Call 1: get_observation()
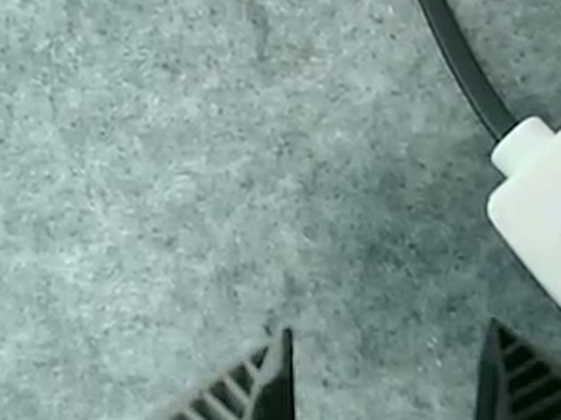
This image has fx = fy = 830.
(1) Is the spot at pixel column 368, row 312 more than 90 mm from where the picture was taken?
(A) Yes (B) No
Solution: (A) Yes
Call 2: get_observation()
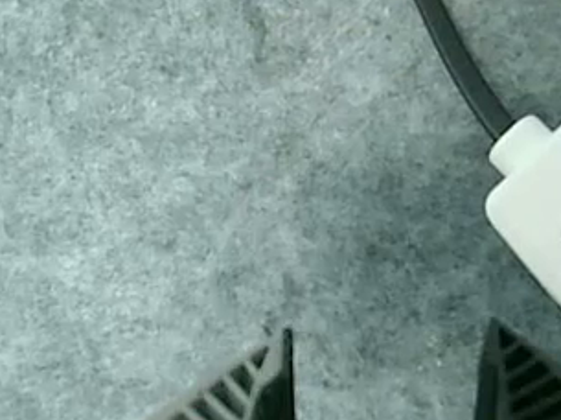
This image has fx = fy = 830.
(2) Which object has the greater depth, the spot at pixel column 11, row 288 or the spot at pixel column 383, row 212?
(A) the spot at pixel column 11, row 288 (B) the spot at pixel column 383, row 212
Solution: (A) the spot at pixel column 11, row 288
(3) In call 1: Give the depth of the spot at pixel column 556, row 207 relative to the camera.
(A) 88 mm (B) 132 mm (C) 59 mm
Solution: (B) 132 mm
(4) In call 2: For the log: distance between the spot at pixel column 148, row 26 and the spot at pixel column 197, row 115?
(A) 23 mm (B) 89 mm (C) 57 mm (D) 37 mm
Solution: (A) 23 mm
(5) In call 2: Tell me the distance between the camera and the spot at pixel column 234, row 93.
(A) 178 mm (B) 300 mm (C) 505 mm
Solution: (A) 178 mm
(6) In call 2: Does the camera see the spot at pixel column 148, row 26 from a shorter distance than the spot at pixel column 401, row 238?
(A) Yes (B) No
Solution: (B) No
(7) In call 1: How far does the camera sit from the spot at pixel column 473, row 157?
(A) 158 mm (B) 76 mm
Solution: (A) 158 mm
